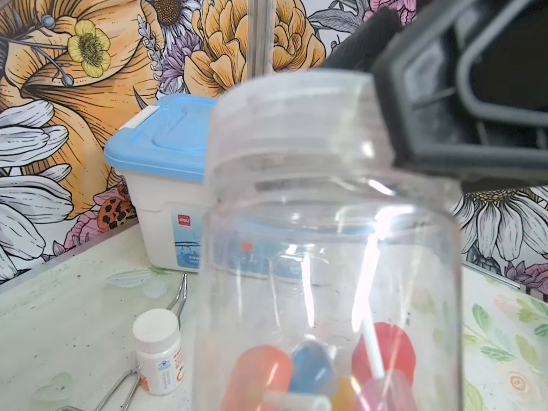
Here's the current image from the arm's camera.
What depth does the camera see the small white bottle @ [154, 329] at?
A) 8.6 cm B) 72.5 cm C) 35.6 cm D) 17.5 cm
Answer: C
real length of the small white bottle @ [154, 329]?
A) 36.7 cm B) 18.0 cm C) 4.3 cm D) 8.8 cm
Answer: D
